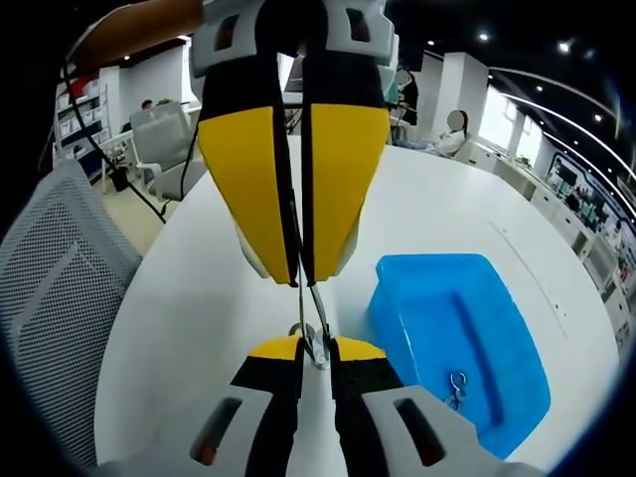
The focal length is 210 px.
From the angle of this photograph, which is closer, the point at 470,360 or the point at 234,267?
the point at 470,360

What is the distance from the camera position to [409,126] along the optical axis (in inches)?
79.08

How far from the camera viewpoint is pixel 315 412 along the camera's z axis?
103 millimetres

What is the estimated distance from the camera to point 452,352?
135 mm

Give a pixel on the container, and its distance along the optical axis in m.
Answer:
(467, 339), 0.143 m

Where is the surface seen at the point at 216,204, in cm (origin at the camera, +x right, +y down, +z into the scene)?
(-15.2, -5.6, 27.6)

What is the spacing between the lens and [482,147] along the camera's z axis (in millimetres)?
2277

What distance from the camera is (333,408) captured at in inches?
4.18

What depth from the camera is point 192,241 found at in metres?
0.212

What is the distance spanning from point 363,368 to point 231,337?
0.110 metres

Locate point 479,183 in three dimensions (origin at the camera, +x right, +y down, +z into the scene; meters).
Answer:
(0.527, -0.196, 0.532)

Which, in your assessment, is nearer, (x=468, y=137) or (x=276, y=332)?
(x=276, y=332)

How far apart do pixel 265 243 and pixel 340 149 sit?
29 mm

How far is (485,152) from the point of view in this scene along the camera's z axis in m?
2.191

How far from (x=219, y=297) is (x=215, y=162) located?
0.152m

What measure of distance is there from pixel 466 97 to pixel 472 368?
180.07 inches

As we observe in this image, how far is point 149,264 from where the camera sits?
176 millimetres

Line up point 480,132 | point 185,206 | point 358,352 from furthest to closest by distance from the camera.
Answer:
point 480,132, point 185,206, point 358,352
